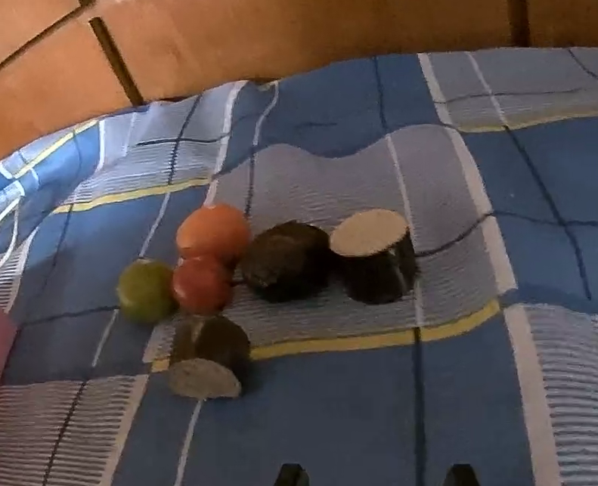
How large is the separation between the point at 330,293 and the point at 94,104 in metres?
0.41

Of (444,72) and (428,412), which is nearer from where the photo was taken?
(428,412)

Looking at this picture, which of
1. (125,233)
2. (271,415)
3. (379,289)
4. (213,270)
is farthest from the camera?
(125,233)

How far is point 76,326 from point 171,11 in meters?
0.31

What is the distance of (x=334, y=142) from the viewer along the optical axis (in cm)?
30.1

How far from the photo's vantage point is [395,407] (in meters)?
0.15

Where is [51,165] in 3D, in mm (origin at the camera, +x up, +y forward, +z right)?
(105, 485, -287)

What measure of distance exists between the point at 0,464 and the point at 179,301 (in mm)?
139

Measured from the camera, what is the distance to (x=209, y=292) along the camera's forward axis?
217 millimetres

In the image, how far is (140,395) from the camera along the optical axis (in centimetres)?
19.8

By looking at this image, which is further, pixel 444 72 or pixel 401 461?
pixel 444 72

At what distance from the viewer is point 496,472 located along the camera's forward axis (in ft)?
0.38

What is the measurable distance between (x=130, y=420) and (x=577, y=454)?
180 mm

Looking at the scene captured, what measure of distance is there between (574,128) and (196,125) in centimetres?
27.9

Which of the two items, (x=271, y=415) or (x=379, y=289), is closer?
(x=271, y=415)

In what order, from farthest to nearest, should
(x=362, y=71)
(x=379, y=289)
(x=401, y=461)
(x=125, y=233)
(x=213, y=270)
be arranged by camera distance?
1. (x=362, y=71)
2. (x=125, y=233)
3. (x=213, y=270)
4. (x=379, y=289)
5. (x=401, y=461)

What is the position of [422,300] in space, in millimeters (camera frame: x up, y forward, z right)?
(-23, 184, 51)

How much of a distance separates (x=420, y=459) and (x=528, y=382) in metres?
0.04

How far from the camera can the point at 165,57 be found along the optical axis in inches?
17.21

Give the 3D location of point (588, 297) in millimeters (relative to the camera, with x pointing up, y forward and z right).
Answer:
(-16, 152, 110)

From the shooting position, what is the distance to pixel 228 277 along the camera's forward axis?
224 millimetres

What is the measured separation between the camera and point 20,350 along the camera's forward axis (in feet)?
0.87

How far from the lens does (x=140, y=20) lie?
0.41 meters
